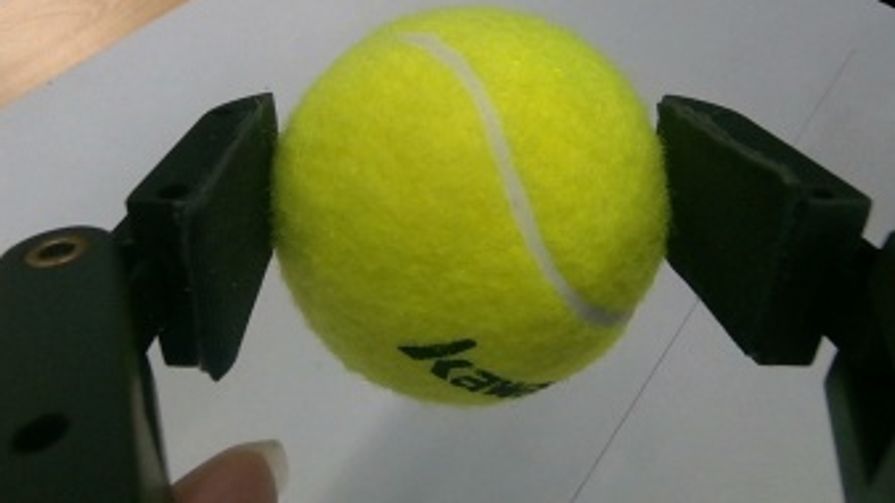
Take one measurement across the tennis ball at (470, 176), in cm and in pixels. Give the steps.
Actual span ≈ 5.3 cm
Endpoints: (470, 9), (470, 403)
Span in pixels = 403 - 9 = 394 px
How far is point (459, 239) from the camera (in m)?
0.065
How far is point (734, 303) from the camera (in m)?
0.085
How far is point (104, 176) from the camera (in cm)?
25.4
